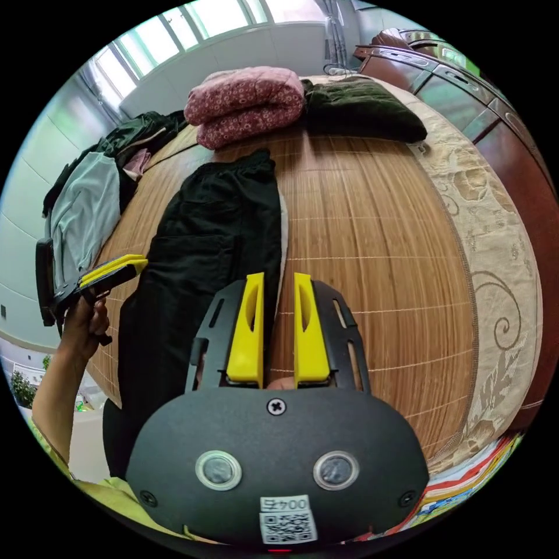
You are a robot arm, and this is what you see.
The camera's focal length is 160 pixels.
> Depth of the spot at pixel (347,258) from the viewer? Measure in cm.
19.9 centimeters
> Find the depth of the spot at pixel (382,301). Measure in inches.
6.9 inches
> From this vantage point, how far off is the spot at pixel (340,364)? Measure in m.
0.062 meters
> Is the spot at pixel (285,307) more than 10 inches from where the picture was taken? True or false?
false
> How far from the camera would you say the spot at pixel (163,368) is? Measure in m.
0.179 meters
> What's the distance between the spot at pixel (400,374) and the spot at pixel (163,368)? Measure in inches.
12.3 inches
